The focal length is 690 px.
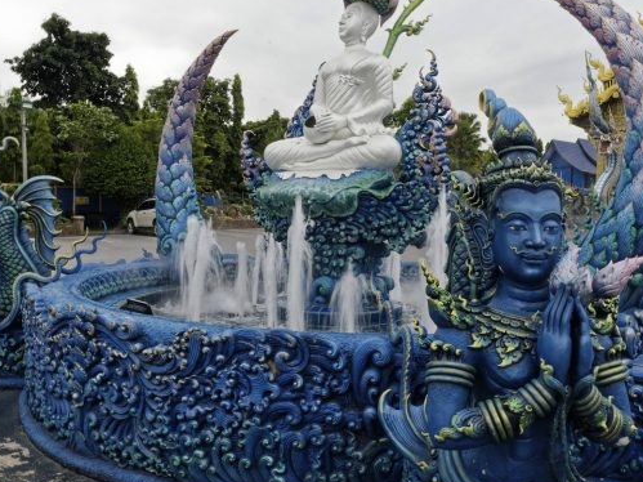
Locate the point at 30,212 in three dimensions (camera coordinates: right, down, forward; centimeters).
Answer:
(-234, -23, 558)

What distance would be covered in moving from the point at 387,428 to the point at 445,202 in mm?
3282

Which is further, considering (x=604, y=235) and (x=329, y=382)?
(x=604, y=235)

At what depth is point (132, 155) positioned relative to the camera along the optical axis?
26.1 m

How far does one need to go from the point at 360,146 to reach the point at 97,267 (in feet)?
8.06

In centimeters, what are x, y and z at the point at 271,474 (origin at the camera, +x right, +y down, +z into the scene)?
(-23, 109, 322)

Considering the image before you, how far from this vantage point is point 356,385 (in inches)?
123

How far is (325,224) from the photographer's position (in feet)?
16.7

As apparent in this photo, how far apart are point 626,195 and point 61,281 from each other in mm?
3755

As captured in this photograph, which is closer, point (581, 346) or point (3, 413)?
point (581, 346)

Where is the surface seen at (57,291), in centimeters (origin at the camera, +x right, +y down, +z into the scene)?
(-164, 32, 430)

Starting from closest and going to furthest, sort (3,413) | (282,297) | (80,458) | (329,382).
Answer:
1. (329,382)
2. (80,458)
3. (3,413)
4. (282,297)

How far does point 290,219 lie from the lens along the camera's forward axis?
17.2 ft

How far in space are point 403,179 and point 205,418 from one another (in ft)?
8.54

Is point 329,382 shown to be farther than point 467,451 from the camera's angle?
Yes

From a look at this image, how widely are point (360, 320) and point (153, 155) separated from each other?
22.8 meters

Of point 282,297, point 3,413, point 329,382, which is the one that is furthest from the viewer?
point 282,297

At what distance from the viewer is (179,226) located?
6.54 meters

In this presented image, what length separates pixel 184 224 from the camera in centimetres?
654

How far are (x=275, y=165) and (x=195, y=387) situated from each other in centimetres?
256

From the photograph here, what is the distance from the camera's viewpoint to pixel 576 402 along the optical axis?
88.5 inches

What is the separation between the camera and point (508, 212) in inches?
98.6

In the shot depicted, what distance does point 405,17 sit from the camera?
613 centimetres
